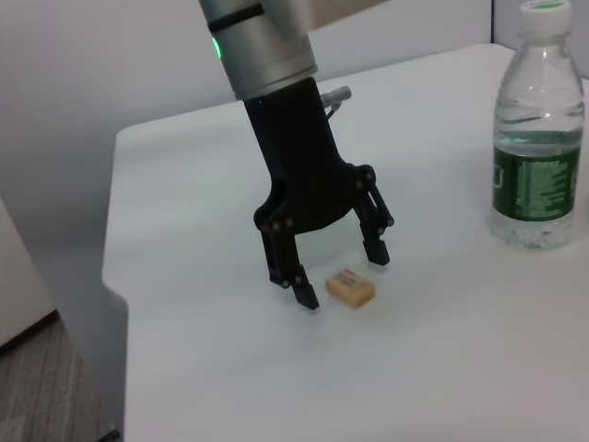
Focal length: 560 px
### Looking at this photo, what's the depth of the bottle @ x=538, y=173?
Close to 16.2 inches.

### Looking at this photo, what's the depth of the eraser @ x=351, y=287?
Close to 16.6 inches.

### Looking at this photo, what's the depth of the surface at x=92, y=126?
Close to 33.0 inches.

### Looking at this photo, what's the depth of the surface at x=318, y=315?
Close to 16.5 inches.

### Looking at this photo, what's the depth of the surface at x=55, y=263?
Close to 37.1 inches.

### Looking at this photo, what's the depth of the surface at x=50, y=163?
Close to 33.5 inches.

### What's the camera's distance to the surface at x=461, y=17?
34.4 inches from the camera.

